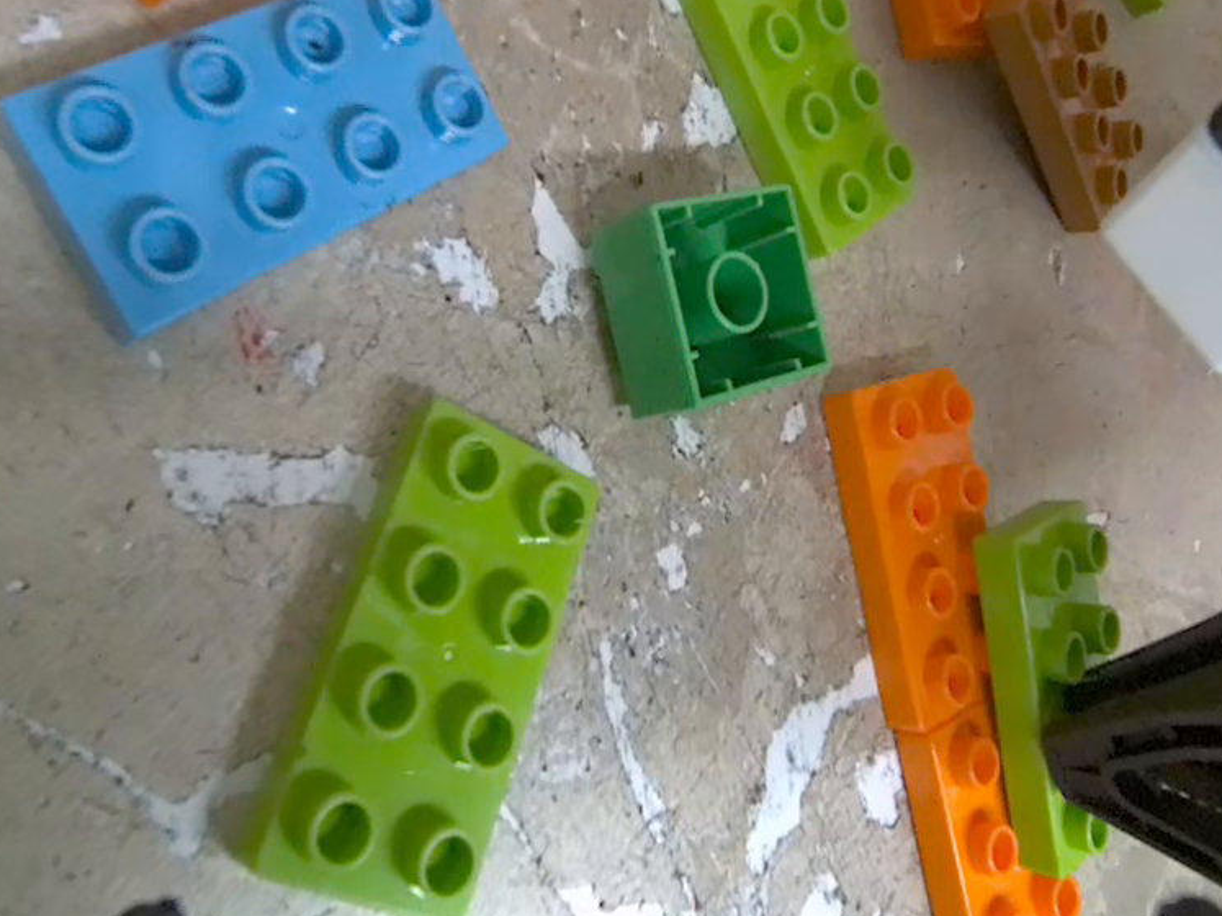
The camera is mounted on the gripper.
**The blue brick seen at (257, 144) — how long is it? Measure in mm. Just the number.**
62

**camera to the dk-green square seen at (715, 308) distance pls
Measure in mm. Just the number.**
181

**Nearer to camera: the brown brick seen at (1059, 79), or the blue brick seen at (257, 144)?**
blue brick

